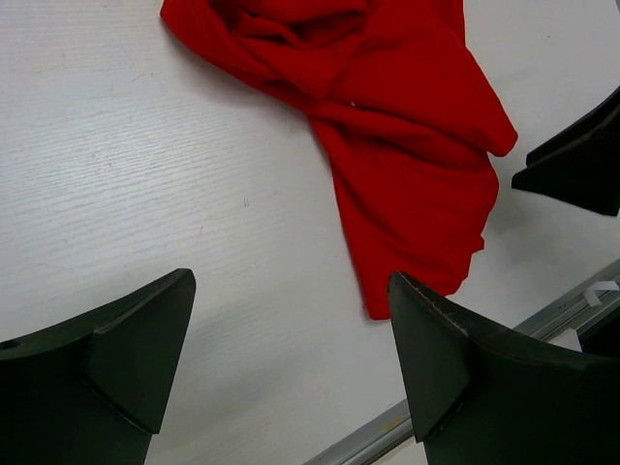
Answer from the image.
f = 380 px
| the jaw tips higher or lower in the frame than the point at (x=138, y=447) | higher |
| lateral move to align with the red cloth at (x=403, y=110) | 3in to the right |
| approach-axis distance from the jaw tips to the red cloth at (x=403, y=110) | 8in |
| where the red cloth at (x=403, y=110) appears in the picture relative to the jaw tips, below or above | above |
